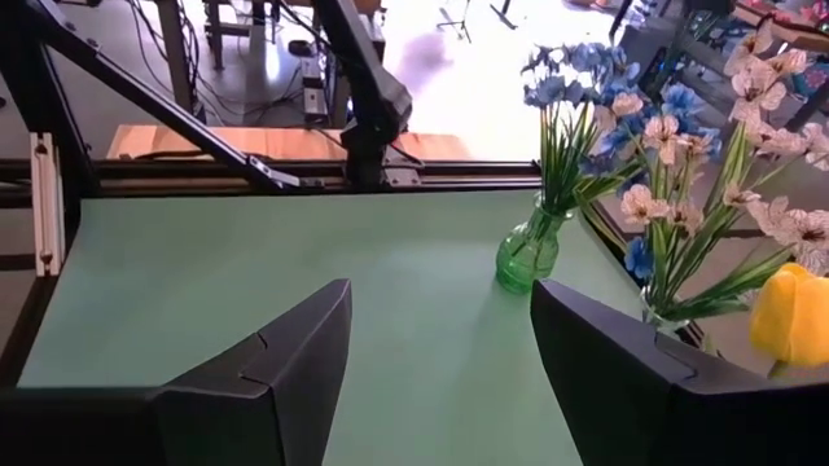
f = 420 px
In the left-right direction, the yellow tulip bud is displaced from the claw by 16 cm to the right.
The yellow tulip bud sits 19 cm from the camera.
